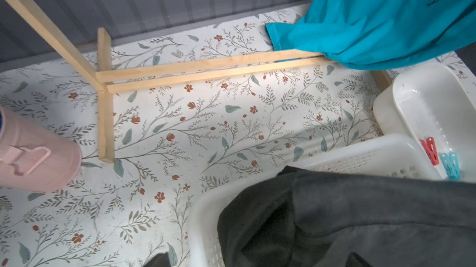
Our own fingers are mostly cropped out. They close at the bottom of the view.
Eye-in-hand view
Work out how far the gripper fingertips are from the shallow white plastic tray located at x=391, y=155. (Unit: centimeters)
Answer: 29.7
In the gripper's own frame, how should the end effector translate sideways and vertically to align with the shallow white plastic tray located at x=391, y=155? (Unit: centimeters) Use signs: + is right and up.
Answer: [21.7, -3.8]
